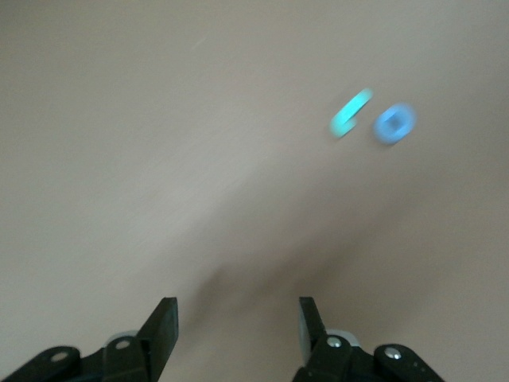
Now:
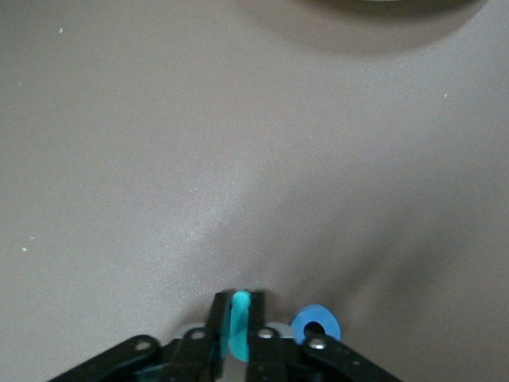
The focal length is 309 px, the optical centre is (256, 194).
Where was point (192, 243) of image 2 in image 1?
[325, 49]
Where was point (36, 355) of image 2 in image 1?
[212, 107]
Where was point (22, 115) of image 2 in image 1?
out of view
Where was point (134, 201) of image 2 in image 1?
[286, 13]
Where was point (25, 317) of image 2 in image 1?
[204, 81]
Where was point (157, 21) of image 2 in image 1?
out of view
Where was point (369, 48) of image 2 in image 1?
out of view
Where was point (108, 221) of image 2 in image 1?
[267, 24]
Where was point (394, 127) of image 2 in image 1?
out of view
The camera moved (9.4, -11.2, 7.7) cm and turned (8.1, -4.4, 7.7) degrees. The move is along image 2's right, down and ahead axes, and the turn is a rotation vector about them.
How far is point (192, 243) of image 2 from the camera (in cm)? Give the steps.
Match in image 1: (325, 49)
Lens distortion: small
Without the rotation = (325, 49) rotated by (-8.1, 4.4, -7.7) degrees = (329, 88)
Parallax in y = 88 - 243 = -155 px
Pixels from centre = 88 - 194 = -106 px
Depth = (focal length * move down - pixels from centre * move ahead) / parallax = (309 * (-11.2) - (-106) * 7.7) / (-155) = (-3460.8 - (-816.2)) / (-155) = -2644.6 / (-155) = 17.1 cm
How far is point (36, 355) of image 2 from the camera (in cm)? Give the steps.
Match in image 1: (212, 107)
Lens distortion: small
Without the rotation = (212, 107) rotated by (-8.1, 4.4, -7.7) degrees = (229, 158)
Parallax in y = 158 - 355 = -197 px
Pixels from centre = 158 - 194 = -36 px
Depth = (focal length * move down - pixels from centre * move ahead) / parallax = (309 * (-11.2) - (-36) * 7.7) / (-197) = (-3460.8 - (-277.2)) / (-197) = -3183.6 / (-197) = 16.2 cm
